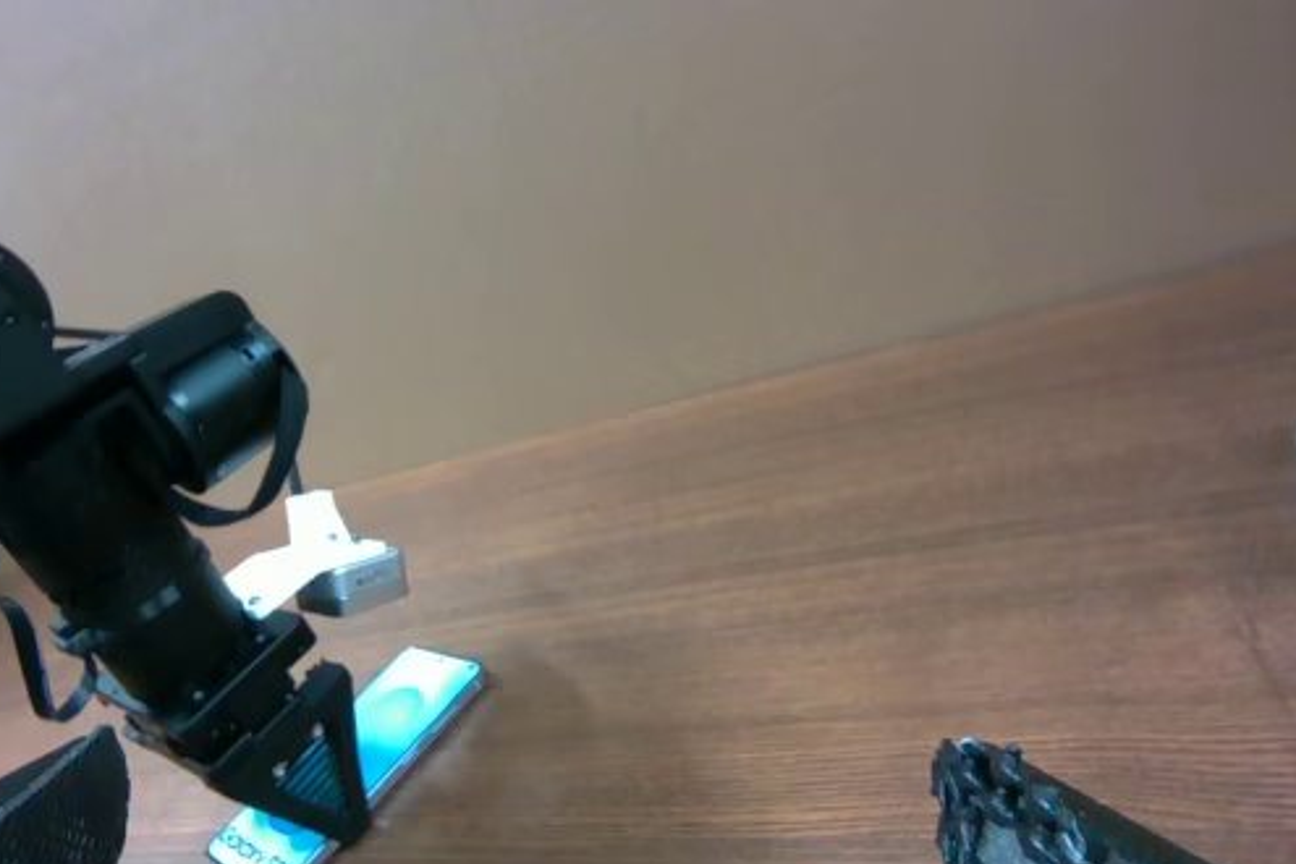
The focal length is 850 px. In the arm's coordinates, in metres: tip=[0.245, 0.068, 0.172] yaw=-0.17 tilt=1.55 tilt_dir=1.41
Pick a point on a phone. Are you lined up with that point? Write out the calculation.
Phone: pixel (268, 852)
Spot straight below the gripper: below the picture
Offset right in the picture ≈ -0.202 m
Offset up in the picture ≈ 0.193 m
Picture right, in the arm's axes = (cos(yaw), sin(yaw)) = (cos(-0.17), sin(-0.17)) = (0.986, -0.169)
Picture up, in the arm's axes = (-sin(yaw), cos(yaw)) = (0.169, 0.986)
Move = offset right * picture right + offset up * picture up = -0.202 * (0.986, -0.169) + 0.193 * (0.169, 0.986) = (-0.167, 0.224) m
Goal = tip + move = (0.245, 0.068) + (-0.167, 0.224) = (0.078, 0.292) m
Length of the move = sqrt((-0.167)^2 + 0.224^2) = 0.279 m
Lined up (within 0.02 m)? 0.279 >= 0.02, so no
